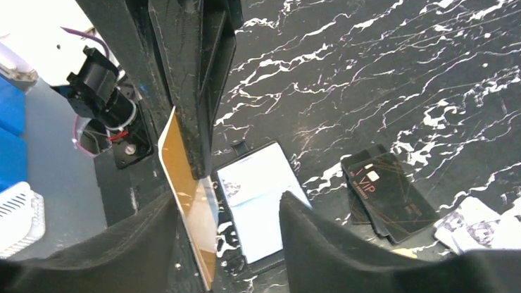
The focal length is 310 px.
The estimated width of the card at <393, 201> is 2.2 inches.
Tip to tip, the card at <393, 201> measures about 3.8 inches.
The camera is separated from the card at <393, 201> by 13.3 inches.
